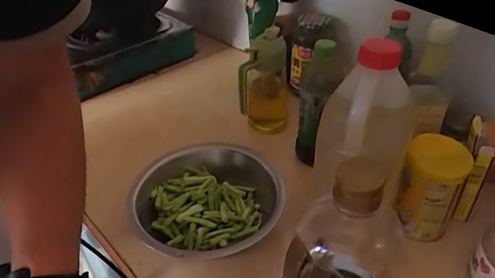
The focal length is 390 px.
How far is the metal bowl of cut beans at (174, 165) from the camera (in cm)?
54.8
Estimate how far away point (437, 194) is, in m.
0.47
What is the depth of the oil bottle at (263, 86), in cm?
72.0
